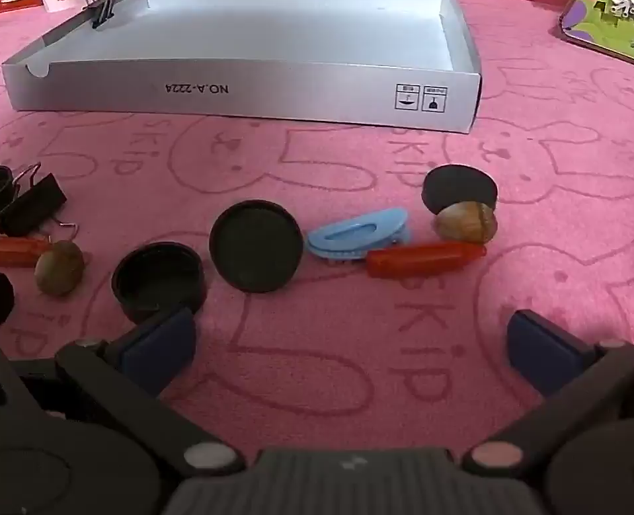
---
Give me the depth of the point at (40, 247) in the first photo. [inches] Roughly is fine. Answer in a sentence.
Along the camera's viewing axis, the point at (40, 247) in the first photo is 7 in out.
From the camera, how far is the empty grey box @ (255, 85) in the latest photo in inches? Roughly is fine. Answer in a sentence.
The z-distance from the camera to the empty grey box @ (255, 85) in the latest photo is 10 in.
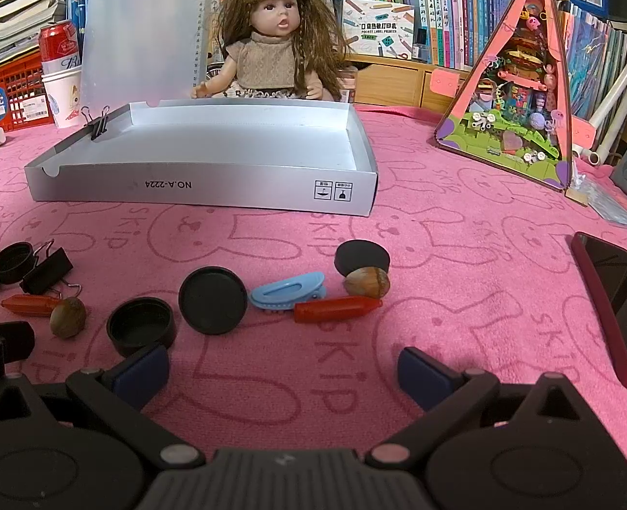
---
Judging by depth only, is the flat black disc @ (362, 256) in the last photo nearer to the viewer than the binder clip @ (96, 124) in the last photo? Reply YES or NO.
YES
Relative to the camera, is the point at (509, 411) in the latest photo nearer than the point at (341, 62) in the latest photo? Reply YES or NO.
YES
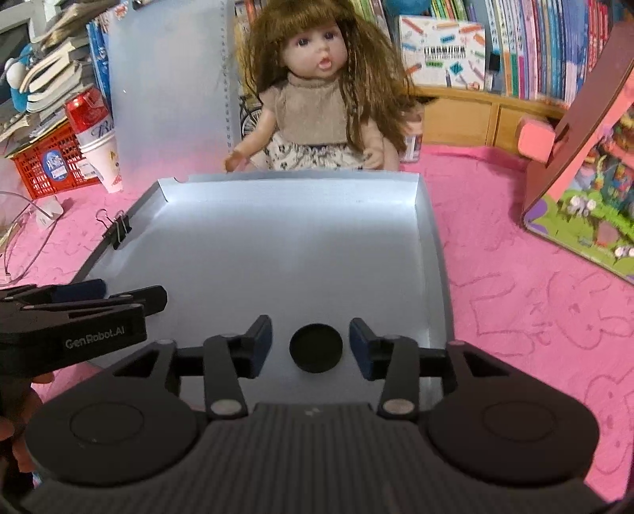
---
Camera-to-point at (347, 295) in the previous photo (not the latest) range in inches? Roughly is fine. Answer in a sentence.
The z-distance from the camera to the point at (347, 295) in the previous photo (not the latest) is 8 in.
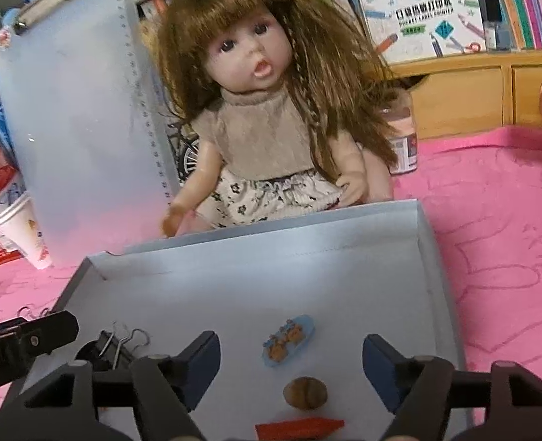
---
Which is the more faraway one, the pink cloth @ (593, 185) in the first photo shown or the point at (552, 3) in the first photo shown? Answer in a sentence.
Between the pink cloth @ (593, 185) in the first photo shown and the point at (552, 3) in the first photo shown, the more distant from the lens is the point at (552, 3) in the first photo shown.
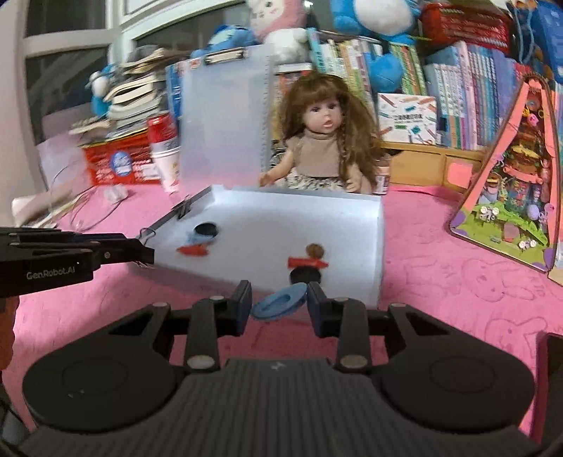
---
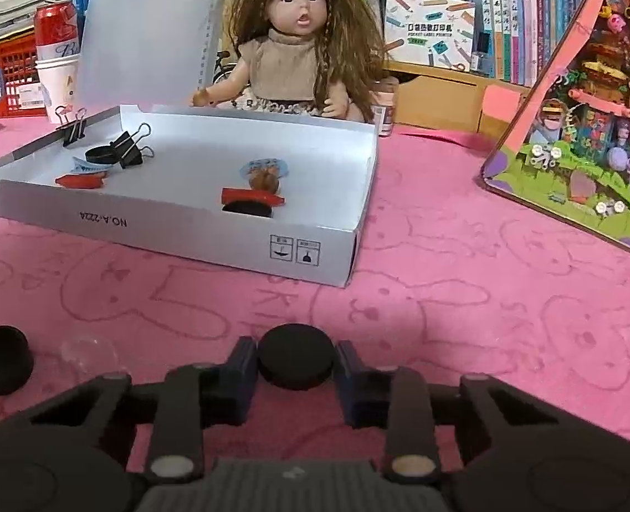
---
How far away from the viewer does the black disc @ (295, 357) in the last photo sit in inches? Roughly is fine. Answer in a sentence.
The estimated depth of the black disc @ (295, 357) in the last photo from the camera is 7 in.
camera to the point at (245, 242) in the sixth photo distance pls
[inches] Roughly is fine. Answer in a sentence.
The point at (245, 242) in the sixth photo lies at roughly 9 in from the camera.
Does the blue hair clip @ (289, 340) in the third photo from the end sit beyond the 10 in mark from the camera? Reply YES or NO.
NO
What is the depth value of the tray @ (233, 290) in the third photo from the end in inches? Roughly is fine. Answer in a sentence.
The tray @ (233, 290) in the third photo from the end appears at a camera distance of 11 in.
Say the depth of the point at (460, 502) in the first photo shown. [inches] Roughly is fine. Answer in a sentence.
The point at (460, 502) in the first photo shown appears at a camera distance of 2 in.
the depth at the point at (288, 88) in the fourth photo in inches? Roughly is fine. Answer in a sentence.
The camera sees the point at (288, 88) in the fourth photo at a depth of 11 in.
